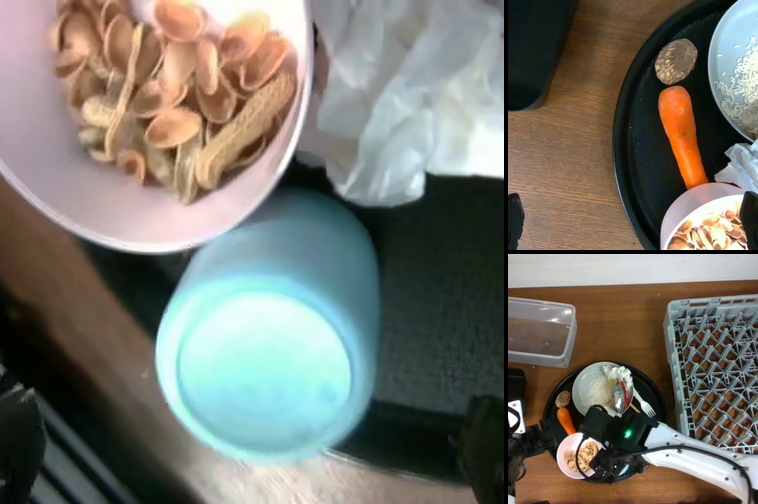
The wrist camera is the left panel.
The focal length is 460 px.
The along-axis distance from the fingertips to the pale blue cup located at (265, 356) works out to 2.0 centimetres.
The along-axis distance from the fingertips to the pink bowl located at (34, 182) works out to 7.9 centimetres.
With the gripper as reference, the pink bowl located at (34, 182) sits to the left.
